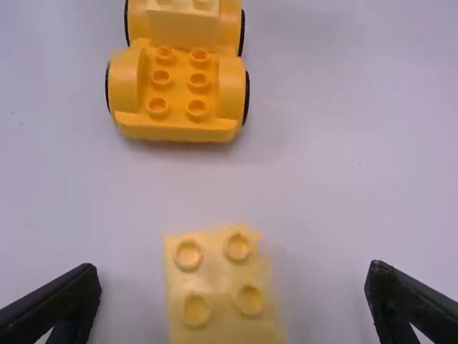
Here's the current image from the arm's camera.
side shift to align with the loose block at pixel x=223, y=287 ... left 0.3 centimeters
fingertip offset to the paler block at pixel x=184, y=27 ... left 2.2 centimeters, up 7.8 centimeters, forward 7.4 centimeters
range to the loose block at pixel x=223, y=287 ... 8.9 centimeters
